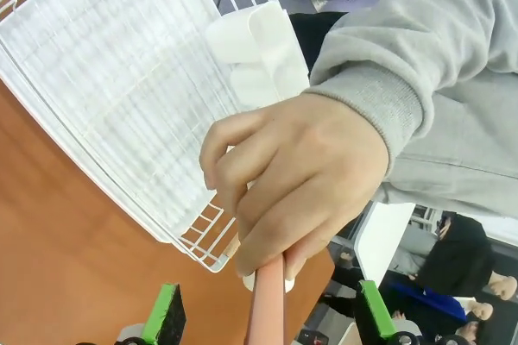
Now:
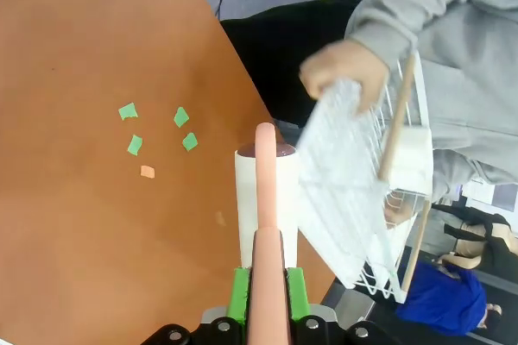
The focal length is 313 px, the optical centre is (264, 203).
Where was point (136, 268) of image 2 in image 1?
[131, 273]
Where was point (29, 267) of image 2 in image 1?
[26, 272]
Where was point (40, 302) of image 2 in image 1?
[36, 306]
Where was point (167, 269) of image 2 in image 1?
[161, 274]
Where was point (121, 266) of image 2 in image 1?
[116, 272]
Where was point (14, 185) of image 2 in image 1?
[12, 190]
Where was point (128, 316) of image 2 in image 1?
[122, 321]
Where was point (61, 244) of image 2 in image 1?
[58, 249]
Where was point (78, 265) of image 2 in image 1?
[74, 270]
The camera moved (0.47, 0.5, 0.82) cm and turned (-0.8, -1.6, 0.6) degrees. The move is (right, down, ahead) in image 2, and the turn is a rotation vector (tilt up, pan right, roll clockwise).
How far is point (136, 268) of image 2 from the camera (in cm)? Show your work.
In image 1: (131, 273)
Lens distortion: too large to triangulate
Depth ≈ 46.4 cm
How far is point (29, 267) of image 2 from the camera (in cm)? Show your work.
In image 1: (26, 272)
Lens distortion: too large to triangulate
Depth ≈ 32.7 cm
